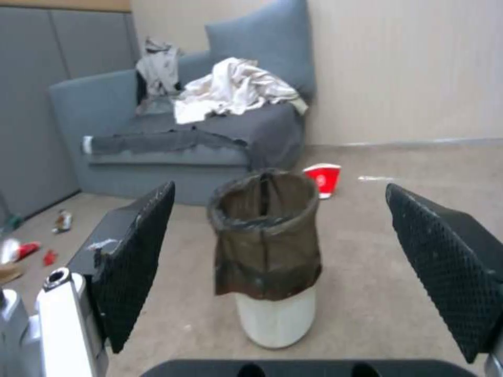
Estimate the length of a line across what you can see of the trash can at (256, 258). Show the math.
Physical span ≈ 22.6 cm
Endpoints: (214, 261), (320, 256)
Span in the image = √((320 - 214)² + (261 - 256)²) = 106 px
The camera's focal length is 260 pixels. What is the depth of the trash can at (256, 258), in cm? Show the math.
Distance from the camera = focal length × physical span / span in the image = 260 × 22.6 / 106 = 55.4 cm
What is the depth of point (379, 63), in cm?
138.4
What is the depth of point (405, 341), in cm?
53.4
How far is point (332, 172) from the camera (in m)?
1.087
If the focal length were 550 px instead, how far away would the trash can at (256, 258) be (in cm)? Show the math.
Distance from the camera = focal length × physical span / span in the image = 550 × 22.6 / 106 = 117.3 cm
